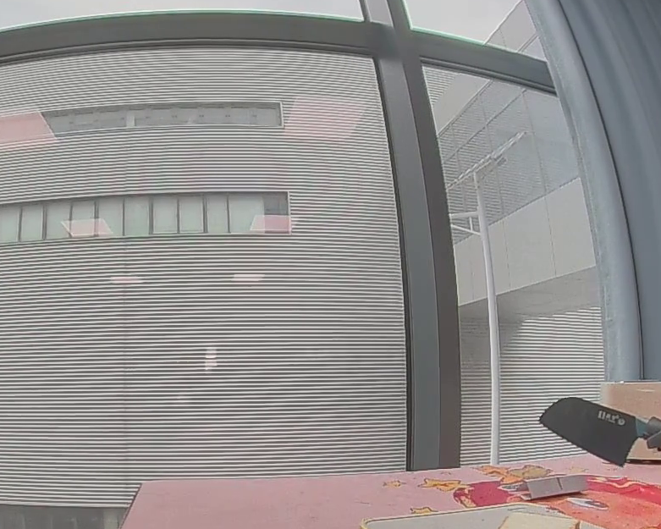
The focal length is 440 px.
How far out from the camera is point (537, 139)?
1576 millimetres

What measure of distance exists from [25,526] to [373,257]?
1.243 metres

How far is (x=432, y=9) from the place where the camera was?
63.04 inches

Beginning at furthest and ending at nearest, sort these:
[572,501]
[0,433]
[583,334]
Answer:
[583,334] > [0,433] > [572,501]

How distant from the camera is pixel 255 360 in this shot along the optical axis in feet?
3.714

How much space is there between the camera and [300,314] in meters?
1.199

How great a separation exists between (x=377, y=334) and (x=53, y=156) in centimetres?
105.8

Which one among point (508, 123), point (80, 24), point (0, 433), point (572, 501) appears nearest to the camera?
point (572, 501)

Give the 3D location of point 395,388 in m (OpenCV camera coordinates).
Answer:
(0.192, 0.337, 1.232)

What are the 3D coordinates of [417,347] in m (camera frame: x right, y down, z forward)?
(0.241, 0.216, 1.218)

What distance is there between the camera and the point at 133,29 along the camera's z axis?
1.259m

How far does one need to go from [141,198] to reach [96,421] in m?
0.629

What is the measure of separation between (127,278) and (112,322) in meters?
0.126

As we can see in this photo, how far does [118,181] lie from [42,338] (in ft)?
1.608

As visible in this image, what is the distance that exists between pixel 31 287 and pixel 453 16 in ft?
5.539

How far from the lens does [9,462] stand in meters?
0.865

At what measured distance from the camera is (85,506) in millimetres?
899

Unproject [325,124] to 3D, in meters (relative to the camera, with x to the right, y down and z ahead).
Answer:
(-0.004, -0.421, 1.378)

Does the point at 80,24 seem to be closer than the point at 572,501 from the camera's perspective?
No

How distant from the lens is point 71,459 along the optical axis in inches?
36.25

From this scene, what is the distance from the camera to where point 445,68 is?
1531mm

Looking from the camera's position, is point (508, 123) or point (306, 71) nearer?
point (306, 71)

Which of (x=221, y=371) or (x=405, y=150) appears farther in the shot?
(x=405, y=150)
